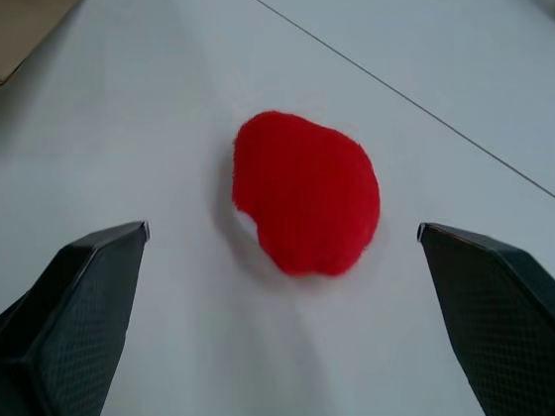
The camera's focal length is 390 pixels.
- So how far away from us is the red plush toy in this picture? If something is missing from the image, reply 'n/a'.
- 15.5 centimeters
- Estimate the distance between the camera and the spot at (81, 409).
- 6.4 centimeters
